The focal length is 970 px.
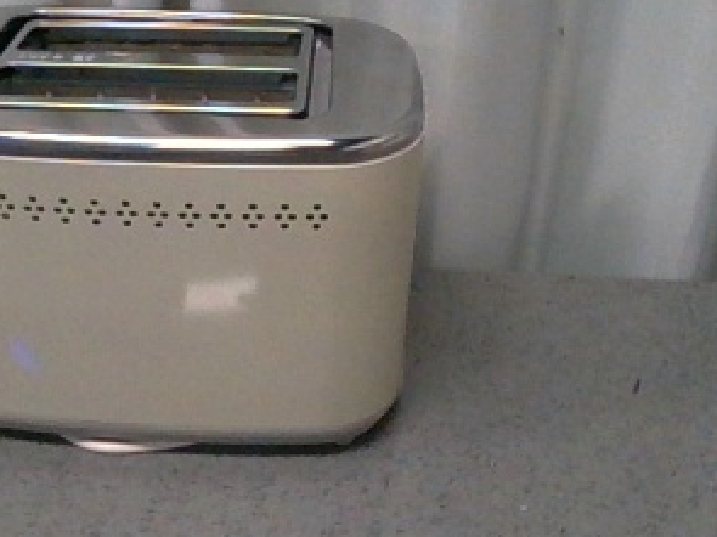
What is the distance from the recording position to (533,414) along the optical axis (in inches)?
20.74

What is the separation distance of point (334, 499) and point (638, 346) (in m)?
0.22

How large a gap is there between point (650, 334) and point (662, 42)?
0.563ft

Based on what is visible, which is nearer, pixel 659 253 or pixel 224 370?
pixel 224 370

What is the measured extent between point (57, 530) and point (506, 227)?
36.1 cm

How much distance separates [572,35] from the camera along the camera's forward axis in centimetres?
61.1

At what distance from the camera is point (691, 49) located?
57.4 centimetres

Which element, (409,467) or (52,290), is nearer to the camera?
(52,290)

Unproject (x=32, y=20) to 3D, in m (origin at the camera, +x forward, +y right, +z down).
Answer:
(0.479, -0.168, -0.128)

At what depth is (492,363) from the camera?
56.0 centimetres

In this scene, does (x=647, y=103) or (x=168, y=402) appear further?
(x=647, y=103)

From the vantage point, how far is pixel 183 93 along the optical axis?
417 millimetres

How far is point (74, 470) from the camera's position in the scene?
471mm

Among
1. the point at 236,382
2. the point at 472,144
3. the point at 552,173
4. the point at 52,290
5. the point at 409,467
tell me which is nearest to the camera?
the point at 52,290

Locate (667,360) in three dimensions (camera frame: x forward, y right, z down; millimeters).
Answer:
(573, 174, 52)

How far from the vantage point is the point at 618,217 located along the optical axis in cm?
65.7

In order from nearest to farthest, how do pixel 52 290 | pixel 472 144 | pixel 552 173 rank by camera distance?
pixel 52 290 → pixel 472 144 → pixel 552 173

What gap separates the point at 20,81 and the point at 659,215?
40.9cm

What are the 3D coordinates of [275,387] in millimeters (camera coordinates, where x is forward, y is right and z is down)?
(453, -39, 55)

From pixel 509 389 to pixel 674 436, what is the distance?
85 mm

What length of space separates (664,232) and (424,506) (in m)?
0.28

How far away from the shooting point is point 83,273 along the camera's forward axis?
41.4cm

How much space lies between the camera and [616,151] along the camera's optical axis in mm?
635
